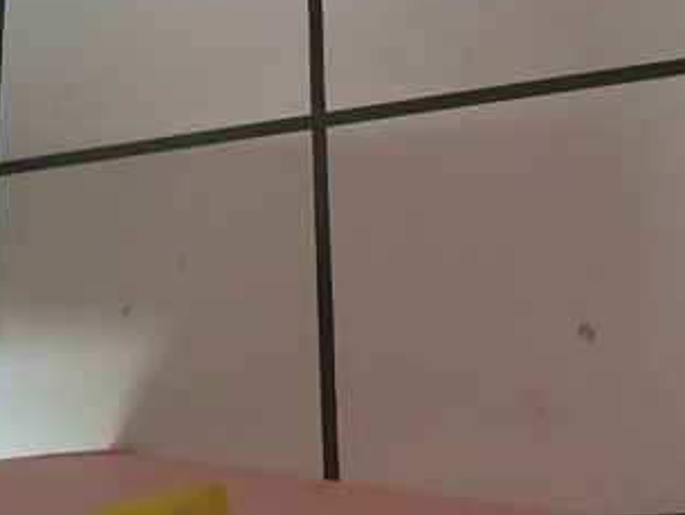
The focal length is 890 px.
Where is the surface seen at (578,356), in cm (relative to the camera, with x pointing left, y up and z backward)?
(-5.3, -2.2, -19.5)

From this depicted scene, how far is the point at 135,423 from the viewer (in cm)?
23.5

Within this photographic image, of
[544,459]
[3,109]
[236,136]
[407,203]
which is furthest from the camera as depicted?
[3,109]

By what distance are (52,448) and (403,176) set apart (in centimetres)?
11.4

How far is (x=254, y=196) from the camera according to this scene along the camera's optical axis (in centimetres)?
23.1

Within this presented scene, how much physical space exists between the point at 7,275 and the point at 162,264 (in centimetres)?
4.8

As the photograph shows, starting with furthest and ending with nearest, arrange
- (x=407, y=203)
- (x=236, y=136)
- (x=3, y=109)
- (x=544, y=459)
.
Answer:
(x=3, y=109) > (x=236, y=136) > (x=407, y=203) > (x=544, y=459)

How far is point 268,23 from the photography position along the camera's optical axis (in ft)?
0.778

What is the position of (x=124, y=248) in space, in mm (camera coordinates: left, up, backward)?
(56, 3, -244)

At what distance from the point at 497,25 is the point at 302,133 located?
0.185 feet

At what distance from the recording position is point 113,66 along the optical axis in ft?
0.833

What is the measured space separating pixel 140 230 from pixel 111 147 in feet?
0.084

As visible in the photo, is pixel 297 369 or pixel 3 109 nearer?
pixel 297 369

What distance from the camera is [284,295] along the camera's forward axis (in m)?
0.224

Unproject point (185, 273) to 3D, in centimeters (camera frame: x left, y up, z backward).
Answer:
(3.9, -0.4, -23.6)

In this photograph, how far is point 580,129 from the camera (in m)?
0.201

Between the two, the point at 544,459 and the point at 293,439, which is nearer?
the point at 544,459

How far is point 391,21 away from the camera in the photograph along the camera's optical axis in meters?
0.223

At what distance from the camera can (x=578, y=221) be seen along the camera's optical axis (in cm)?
19.8

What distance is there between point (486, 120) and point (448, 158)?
1.3 centimetres

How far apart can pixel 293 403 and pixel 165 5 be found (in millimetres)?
115

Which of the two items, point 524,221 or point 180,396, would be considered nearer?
point 524,221

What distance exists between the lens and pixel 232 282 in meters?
0.230
